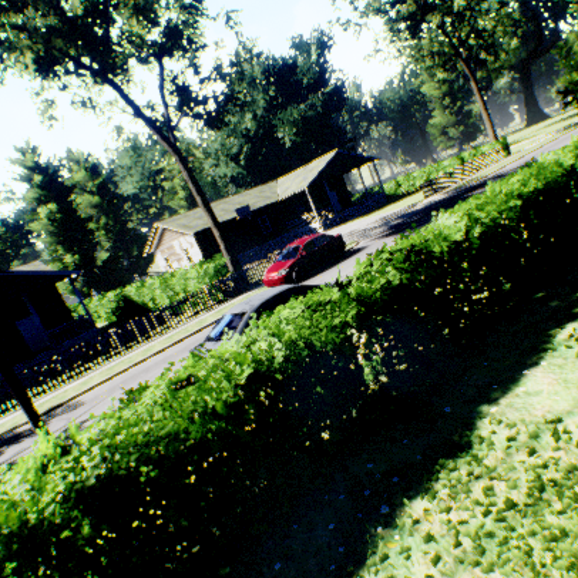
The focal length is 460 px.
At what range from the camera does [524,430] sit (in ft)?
16.5

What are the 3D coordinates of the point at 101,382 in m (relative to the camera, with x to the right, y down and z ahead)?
(-6.87, 3.47, 17.18)

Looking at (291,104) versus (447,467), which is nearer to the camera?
(447,467)

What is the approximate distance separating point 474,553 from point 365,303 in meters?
3.27

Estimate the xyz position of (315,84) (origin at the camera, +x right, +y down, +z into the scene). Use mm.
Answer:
(3631, -26759, 60847)

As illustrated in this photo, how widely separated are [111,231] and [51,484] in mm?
77097

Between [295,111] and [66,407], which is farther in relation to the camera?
[295,111]

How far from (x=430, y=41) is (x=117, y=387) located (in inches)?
2565

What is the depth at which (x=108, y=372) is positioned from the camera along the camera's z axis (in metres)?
18.3

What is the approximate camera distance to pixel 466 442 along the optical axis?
5246 mm

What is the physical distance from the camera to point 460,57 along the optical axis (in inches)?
1721

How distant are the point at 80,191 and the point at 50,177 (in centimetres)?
673

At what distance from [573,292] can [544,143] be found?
131 feet

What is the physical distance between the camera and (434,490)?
4647 millimetres

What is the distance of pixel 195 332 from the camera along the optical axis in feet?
63.8

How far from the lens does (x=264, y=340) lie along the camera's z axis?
5.72 meters

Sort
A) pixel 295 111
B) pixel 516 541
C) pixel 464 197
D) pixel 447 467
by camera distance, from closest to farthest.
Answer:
pixel 516 541 → pixel 447 467 → pixel 464 197 → pixel 295 111

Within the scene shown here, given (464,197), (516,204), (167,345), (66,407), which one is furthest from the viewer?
(464,197)

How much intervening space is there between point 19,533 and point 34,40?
2856cm

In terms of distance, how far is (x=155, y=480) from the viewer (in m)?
4.30

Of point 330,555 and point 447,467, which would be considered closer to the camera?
point 330,555

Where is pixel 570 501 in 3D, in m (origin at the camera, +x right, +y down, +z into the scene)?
(2.49, 1.89, 3.82)

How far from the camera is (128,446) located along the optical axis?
4.54 meters
